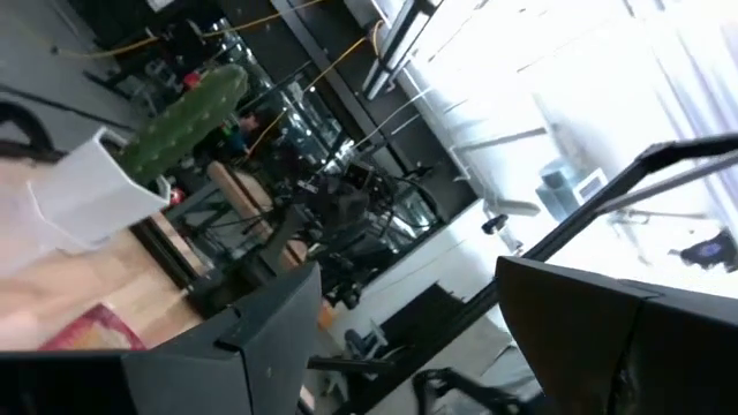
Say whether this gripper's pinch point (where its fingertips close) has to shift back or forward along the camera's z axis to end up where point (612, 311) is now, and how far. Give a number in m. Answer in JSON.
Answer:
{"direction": "back", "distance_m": 0.048}

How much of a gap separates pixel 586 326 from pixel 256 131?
3.738m

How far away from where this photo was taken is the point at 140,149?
50.2 cm

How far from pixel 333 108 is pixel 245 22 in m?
1.126

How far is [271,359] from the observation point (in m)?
0.072

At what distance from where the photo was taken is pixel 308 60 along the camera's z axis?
3.654 metres

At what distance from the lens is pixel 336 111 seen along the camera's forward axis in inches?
148.62

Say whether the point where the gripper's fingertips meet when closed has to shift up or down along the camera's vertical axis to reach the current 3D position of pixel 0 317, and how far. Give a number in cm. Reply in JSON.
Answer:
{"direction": "down", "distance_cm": 8.6}

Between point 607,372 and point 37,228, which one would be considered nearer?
point 607,372

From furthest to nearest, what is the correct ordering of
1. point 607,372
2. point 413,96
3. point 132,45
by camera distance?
1. point 413,96
2. point 132,45
3. point 607,372

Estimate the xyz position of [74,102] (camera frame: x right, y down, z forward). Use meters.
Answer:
(-1.815, -0.661, 2.248)

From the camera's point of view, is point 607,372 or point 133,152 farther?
point 133,152

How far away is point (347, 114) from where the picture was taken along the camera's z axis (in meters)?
3.799

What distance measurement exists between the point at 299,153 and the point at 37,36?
6.620 feet

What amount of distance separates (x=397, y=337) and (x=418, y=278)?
0.706 metres

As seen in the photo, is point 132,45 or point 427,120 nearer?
point 132,45

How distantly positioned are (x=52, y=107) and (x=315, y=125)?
6.852ft

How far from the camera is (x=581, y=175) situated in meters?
2.852

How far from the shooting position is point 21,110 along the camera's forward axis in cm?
52.4

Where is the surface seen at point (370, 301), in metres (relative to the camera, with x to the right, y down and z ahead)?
(-0.017, 0.896, 3.682)

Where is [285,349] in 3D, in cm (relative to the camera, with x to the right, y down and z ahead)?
(-1.8, 2.9, 7.9)

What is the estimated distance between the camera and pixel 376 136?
3901 mm

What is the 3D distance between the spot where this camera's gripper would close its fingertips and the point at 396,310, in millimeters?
3689

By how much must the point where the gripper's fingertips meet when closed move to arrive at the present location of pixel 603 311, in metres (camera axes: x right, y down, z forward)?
(0.029, -0.002, -0.046)

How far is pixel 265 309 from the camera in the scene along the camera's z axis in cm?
7.4

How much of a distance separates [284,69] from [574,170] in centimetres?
273.2

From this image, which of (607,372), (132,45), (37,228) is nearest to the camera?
(607,372)
